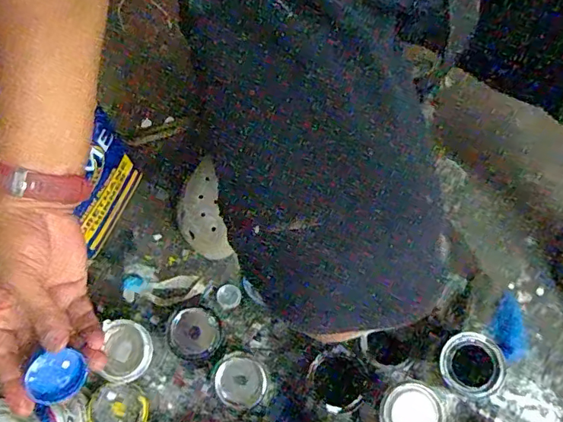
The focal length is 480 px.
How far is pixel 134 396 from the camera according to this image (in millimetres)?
584

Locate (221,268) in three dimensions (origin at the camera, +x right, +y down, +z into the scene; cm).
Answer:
(-8.9, 8.5, 70.9)

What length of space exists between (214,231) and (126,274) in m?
0.150

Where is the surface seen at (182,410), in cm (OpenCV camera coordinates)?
(-13.7, 27.9, 65.8)

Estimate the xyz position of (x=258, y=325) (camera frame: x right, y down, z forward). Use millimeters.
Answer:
(-34, 166, 693)

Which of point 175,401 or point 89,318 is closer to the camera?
point 89,318

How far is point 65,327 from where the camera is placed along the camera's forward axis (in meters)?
0.358

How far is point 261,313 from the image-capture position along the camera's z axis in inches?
27.51

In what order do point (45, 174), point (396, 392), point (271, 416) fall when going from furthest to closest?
point (271, 416) > point (396, 392) > point (45, 174)

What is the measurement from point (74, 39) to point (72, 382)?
0.881 ft

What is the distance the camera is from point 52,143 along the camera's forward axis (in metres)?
0.369

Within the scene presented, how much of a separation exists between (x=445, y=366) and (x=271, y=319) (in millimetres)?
247

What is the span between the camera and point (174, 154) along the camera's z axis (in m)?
0.693

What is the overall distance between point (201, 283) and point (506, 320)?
0.440 meters

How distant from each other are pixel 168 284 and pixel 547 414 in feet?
1.837

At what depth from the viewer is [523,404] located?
675 millimetres

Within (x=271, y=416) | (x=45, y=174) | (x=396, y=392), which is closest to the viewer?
(x=45, y=174)

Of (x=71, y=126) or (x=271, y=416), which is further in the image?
(x=271, y=416)

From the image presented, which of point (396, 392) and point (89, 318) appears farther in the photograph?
point (396, 392)

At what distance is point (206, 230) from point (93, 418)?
280 millimetres

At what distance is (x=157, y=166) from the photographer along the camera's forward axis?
698 millimetres

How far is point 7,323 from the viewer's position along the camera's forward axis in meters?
0.367

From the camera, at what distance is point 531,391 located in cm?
68.1
